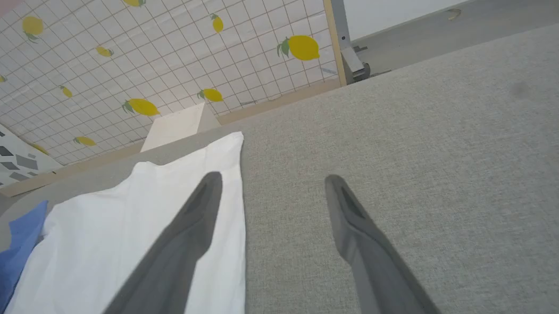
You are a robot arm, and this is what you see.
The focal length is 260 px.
Less than 0.4 metres between the lens and the spot at x=548, y=158? (Y/N) Answer: Y
Give me the depth of the spot at x=22, y=16. In metres, please. Answer: Its depth is about 0.669 metres.
What's the camera depth reading for the spot at x=166, y=285? In metres, please. Answer: The spot at x=166, y=285 sits about 0.066 metres away.
Less than 0.08 metres from the camera: is that where the spot at x=462, y=259 is? (Y/N) Answer: N
Tell me the distance from the viewpoint to the spot at x=76, y=257. In metres, please. Answer: It's roughly 0.284 metres from the lens.
